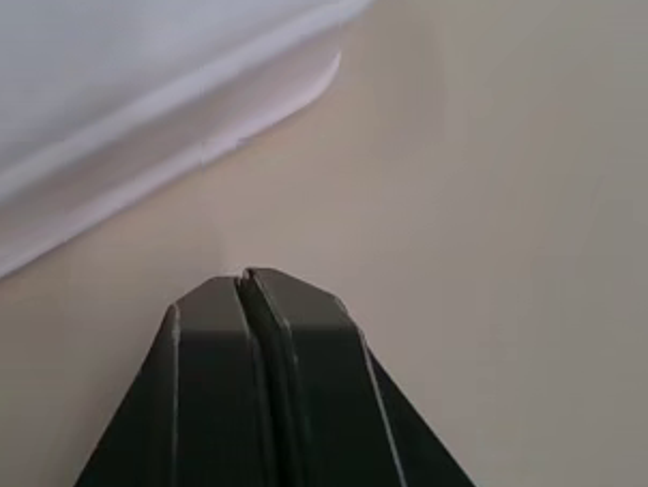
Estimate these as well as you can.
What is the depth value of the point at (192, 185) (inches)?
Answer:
4.2 in.
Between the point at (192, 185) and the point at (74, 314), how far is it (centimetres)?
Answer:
2.2 cm.
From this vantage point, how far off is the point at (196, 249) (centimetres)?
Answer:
10.4 cm.
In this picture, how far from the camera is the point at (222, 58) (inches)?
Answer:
3.7 in.
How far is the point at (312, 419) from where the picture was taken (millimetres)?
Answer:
64 mm.
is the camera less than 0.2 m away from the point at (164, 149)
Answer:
Yes.
